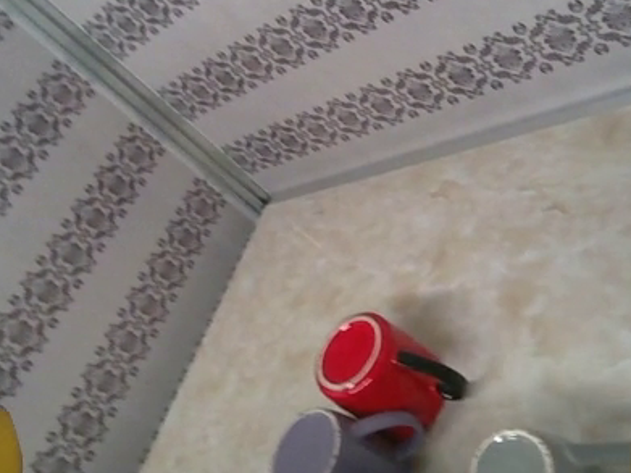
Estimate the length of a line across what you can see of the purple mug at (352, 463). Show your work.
Actual size ≈ 11.0 cm
Opposite edges: (275, 454), (410, 471)
Size in the image = √((410 − 275)² + (471 − 454)²) = 136 px
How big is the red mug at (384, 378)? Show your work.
Actual size ≈ 11.3 cm
Opposite edges: (329, 337), (436, 417)
Size in the image = √((436 − 329)² + (417 − 337)²) = 134 px
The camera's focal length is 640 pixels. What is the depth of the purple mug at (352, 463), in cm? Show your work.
Distance from the camera = focal length × actual size ÷ size in the image = 640 × 11.0 ÷ 136 = 51.8 cm
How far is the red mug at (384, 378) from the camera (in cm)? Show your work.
Distance from the camera = focal length × actual size ÷ size in the image = 640 × 11.3 ÷ 134 = 54.0 cm
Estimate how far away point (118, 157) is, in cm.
92.1
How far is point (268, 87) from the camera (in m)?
0.85
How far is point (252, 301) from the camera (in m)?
0.86
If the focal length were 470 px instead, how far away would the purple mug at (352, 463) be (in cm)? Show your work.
Distance from the camera = focal length × actual size ÷ size in the image = 470 × 11.0 ÷ 136 = 38.0 cm
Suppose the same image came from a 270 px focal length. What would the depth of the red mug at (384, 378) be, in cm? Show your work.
Distance from the camera = focal length × actual size ÷ size in the image = 270 × 11.3 ÷ 134 = 22.8 cm
